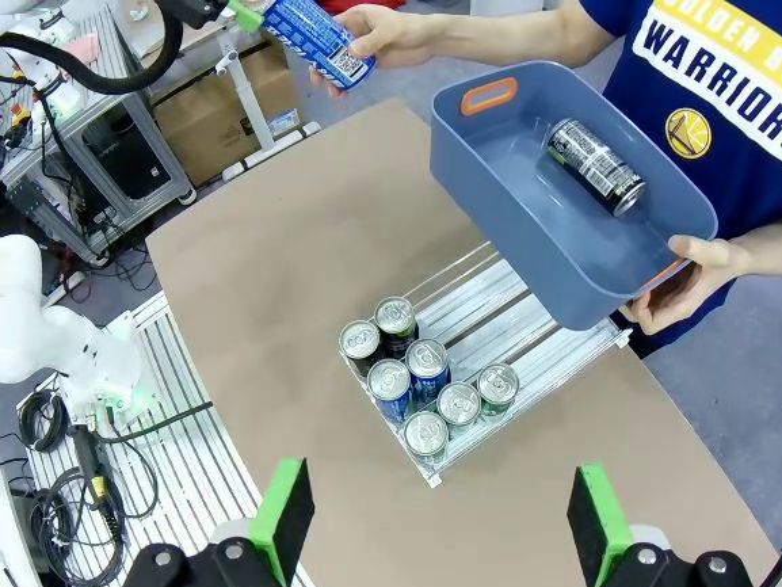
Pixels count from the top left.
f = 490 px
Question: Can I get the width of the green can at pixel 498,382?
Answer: Around 5.1 centimeters

